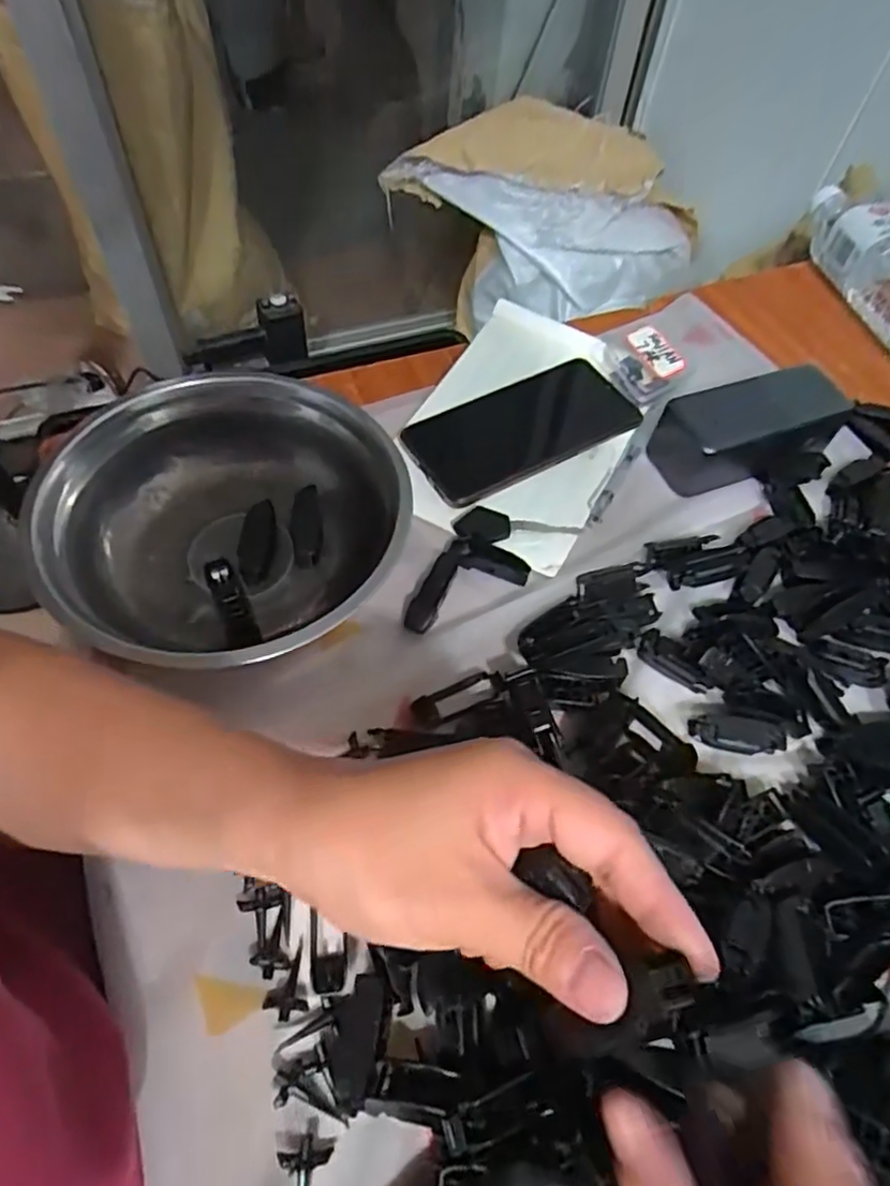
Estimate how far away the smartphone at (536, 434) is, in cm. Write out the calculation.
Opposite edges: (422, 474), (612, 383)
Physical size across the line of sight ≈ 15.4 cm
Size in the image = sqrt((612 - 422)^2 + (474 - 383)^2) = 211 px
Focal length ≈ 660 px
Distance = focal length * physical size / size in the image = 660 * 15.4 / 211 = 48.2 cm
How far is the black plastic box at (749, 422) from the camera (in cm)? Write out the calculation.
Opposite edges: (647, 458), (850, 401)
Physical size across the line of sight ≈ 14.9 cm
Size in the image = sqrt((850 - 647)^2 + (458 - 401)^2) = 211 px
Distance = focal length * physical size / size in the image = 660 * 14.9 / 211 = 46.6 cm
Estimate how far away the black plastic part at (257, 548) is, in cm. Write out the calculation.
Opposite edges: (267, 499), (248, 587)
Physical size across the line of sight ≈ 5.7 cm
Size in the image = sqrt((267 - 248)^2 + (587 - 499)^2) = 90 px
Distance = focal length * physical size / size in the image = 660 * 5.7 / 90 = 41.8 cm
